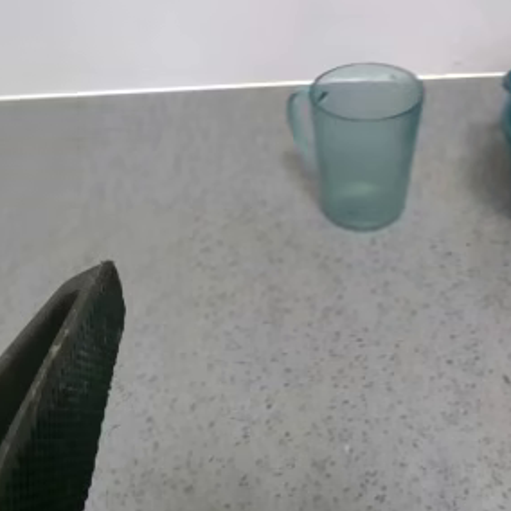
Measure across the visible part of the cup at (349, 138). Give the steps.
True size ~ 12.5 cm
Edge pixels: (334, 223), (364, 64)
Apparent size = sqrt((364 - 334)**2 + (223 - 64)**2) = 162 px
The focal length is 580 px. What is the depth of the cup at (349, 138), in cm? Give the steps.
Distance from the camera = focal length * true size / apparent size = 580 * 12.5 / 162 = 44.8 cm
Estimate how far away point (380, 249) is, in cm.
46.8
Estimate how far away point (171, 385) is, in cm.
39.2
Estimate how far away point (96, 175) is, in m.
0.56
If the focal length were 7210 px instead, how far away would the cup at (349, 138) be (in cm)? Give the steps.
Distance from the camera = focal length * true size / apparent size = 7210 * 12.5 / 162 = 556.3 cm
